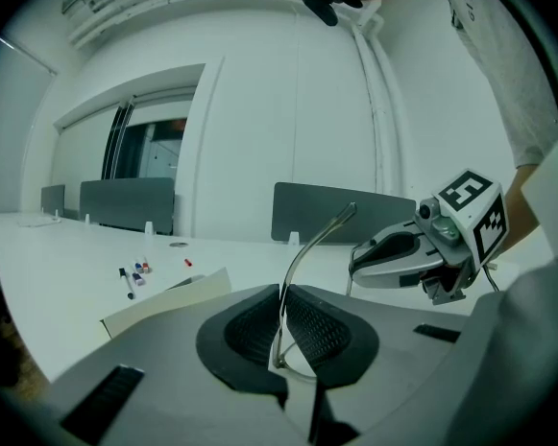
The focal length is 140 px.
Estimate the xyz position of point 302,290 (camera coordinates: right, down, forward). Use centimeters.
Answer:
(1.6, 4.8, 9.9)

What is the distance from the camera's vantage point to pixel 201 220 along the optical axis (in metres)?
0.656

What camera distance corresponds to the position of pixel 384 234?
0.178 metres

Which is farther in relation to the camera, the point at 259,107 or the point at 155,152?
the point at 155,152

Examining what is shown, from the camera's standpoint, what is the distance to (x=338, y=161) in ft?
2.333

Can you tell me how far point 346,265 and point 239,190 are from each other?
545 mm

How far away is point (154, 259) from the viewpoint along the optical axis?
0.313 metres

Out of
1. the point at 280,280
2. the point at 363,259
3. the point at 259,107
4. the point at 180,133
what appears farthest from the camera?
the point at 180,133

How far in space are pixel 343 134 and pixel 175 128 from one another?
1.109m

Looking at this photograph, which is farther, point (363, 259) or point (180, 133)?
point (180, 133)

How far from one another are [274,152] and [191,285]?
2.206ft

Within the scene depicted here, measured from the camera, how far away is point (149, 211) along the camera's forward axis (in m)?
0.531

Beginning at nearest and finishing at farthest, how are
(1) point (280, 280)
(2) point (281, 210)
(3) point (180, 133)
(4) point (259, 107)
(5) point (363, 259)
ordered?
(5) point (363, 259) → (1) point (280, 280) → (2) point (281, 210) → (4) point (259, 107) → (3) point (180, 133)

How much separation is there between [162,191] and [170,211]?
0.318 feet

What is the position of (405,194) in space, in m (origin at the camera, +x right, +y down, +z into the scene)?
(0.762, -0.165, 0.695)

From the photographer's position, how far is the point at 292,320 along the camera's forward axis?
0.096 metres

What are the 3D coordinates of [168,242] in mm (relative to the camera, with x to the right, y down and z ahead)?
(-420, 77, 478)

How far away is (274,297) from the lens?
0.097 meters

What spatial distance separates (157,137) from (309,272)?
127.8 cm

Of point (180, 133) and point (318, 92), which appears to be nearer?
point (318, 92)

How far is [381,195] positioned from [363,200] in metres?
0.116

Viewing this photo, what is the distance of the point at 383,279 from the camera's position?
0.439ft

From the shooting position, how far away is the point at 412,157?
2.128ft
